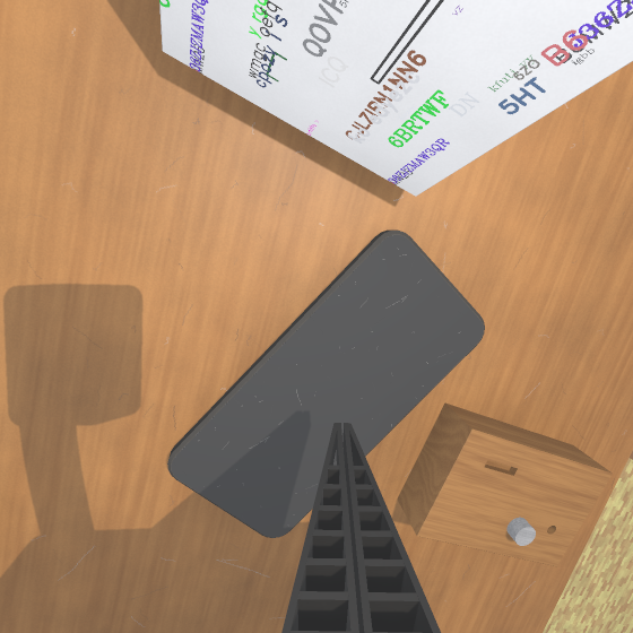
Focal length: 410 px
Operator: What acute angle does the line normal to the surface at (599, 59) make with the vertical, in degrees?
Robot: 70
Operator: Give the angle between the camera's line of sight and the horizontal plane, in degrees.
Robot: 72
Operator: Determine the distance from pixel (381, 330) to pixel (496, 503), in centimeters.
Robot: 11
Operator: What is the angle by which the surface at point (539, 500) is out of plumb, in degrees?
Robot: 90
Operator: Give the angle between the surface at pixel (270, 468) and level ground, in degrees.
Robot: 0
